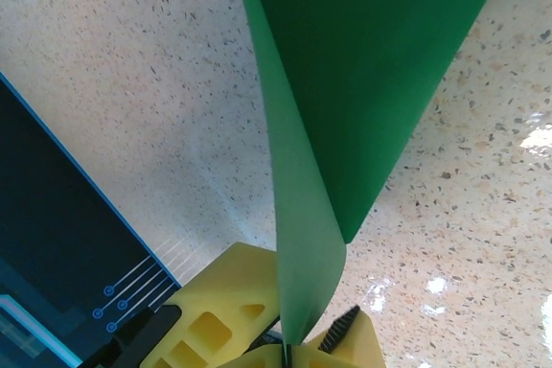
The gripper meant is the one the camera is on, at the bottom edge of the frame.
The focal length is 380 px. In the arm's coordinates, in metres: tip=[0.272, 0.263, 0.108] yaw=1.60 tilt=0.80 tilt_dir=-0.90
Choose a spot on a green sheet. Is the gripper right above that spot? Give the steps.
Green sheet: at (353, 63)
Spot straight below the gripper: (458, 151)
Error right in the picture: about -0.033 m
Error up in the picture: about 0.036 m
Picture right, in the arm's axes = (cos(yaw), sin(yaw)) = (cos(1.60), sin(1.60)) = (-0.029, 1.000)
Picture up, in the arm's axes = (-sin(yaw), cos(yaw)) = (-1.000, -0.029)
Move = error right * picture right + error up * picture up = -0.033 * (-0.029, 1.000) + 0.036 * (-1.000, -0.029) = (-0.035, -0.034) m
Goal = tip + move = (0.272, 0.263) + (-0.035, -0.034) = (0.237, 0.229) m
Length of the move = sqrt((-0.035)^2 + (-0.034)^2) = 0.049 m
Lined up (within 0.02 m)? 0.049 >= 0.02, so no
